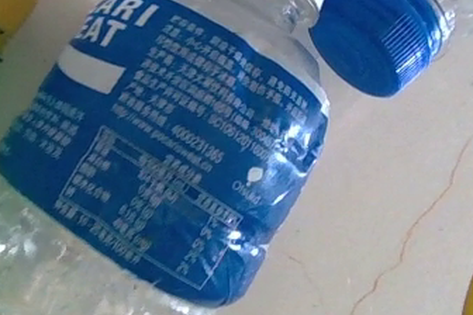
[request] If I push the blue-labelled bottle @ column 158, row 159 from its left side, will it move toward the centre or away from the centre of the photo?
A. away from the centre
B. toward the centre
[reply] B
[request] For someone looking through this camera's viewfinder, is the blue-labelled bottle @ column 158, row 159 on their right or left?
A. left
B. right
[reply] A
